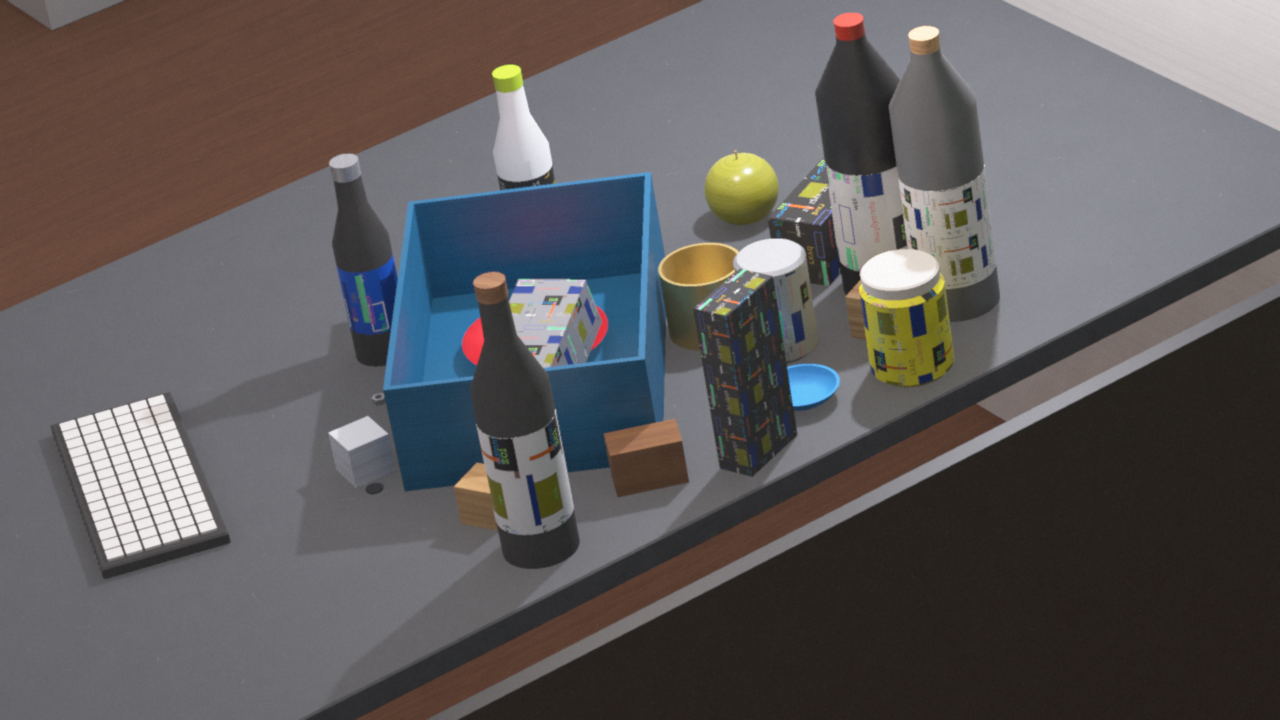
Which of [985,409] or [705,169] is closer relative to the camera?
[705,169]

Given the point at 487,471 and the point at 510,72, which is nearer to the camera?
the point at 487,471

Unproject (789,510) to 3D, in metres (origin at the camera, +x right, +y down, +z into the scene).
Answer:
(0.185, 0.187, 5.211)

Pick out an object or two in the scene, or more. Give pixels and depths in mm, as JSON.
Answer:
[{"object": "jar", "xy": [906, 318], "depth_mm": 4169}, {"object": "box", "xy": [745, 372], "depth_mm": 4071}]

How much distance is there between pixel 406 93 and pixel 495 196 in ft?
6.302

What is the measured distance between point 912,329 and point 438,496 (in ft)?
1.638

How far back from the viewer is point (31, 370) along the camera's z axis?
4512 mm

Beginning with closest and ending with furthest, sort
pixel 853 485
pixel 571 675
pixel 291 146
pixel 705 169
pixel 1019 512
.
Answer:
pixel 571 675
pixel 1019 512
pixel 705 169
pixel 853 485
pixel 291 146

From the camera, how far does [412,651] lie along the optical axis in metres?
3.950

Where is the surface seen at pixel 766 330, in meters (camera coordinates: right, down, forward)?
(0.123, -0.029, 4.086)

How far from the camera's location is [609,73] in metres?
4.905

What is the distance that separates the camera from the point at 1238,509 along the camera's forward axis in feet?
13.478

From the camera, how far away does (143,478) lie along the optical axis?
167.55 inches

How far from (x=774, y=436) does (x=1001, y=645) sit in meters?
0.323

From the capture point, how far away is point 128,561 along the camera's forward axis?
13.564 feet

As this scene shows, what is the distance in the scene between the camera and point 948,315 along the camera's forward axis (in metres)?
4.211

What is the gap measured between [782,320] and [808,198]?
211 millimetres

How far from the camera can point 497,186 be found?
15.451 feet
